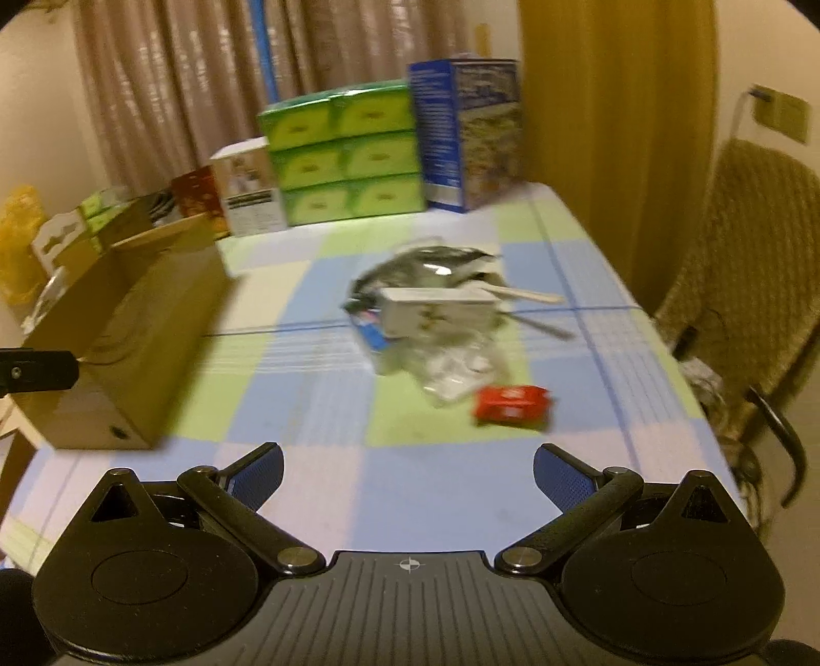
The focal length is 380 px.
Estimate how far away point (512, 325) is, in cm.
41.4
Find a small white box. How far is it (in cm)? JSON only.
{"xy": [436, 313], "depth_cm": 37.4}
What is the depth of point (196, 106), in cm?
123.4
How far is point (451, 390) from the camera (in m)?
0.353
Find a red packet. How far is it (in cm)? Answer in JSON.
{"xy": [513, 405], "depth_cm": 30.2}
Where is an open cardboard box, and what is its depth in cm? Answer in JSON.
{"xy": [128, 328], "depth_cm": 31.5}
